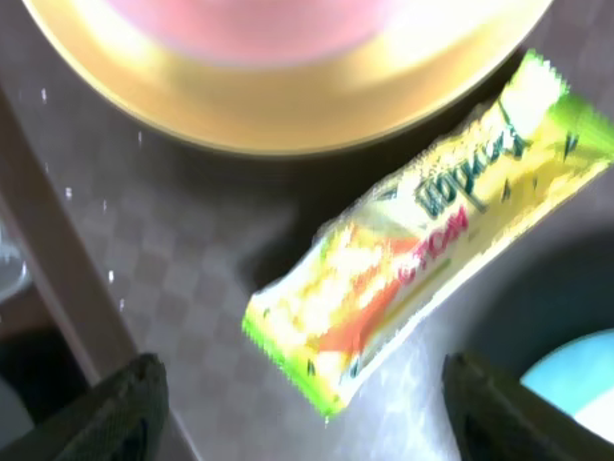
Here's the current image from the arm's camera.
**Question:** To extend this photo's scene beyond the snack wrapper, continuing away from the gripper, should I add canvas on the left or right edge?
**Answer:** right

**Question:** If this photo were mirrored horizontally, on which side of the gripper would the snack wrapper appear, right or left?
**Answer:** left

